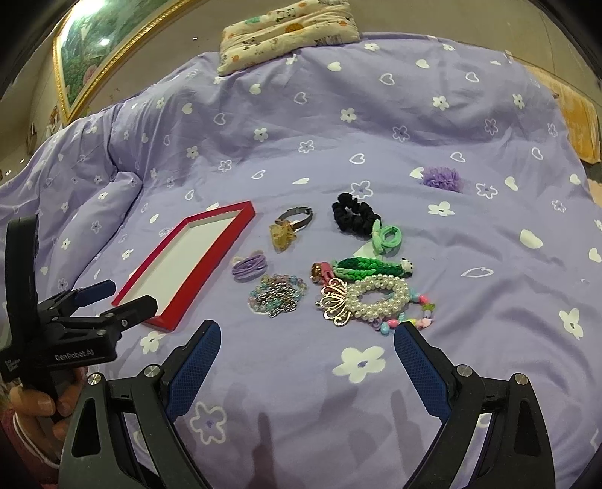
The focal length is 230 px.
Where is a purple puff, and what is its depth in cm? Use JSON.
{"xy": [446, 179], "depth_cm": 32.0}
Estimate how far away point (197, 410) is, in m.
0.157
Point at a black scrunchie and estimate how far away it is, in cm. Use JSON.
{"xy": [358, 219], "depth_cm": 29.8}
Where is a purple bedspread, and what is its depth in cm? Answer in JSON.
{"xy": [314, 124], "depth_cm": 54.3}
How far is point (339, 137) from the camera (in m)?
0.528
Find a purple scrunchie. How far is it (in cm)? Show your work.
Position in the image: (251, 267)
Edge pixels: (233, 276), (266, 260)
Apparent size = √((266 − 233)² + (276 − 260)²) = 37 px
Actual size ≈ 5.1 cm
Depth = focal length × actual size / apparent size = 230 × 5.1 / 37 = 31.7 cm
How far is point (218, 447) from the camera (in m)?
0.131
